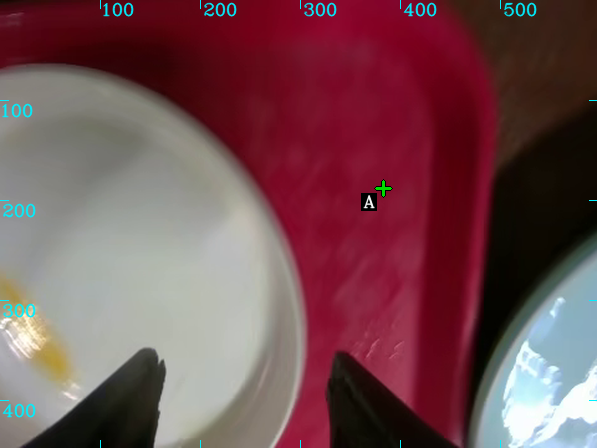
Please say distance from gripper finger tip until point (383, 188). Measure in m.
Around 0.086m
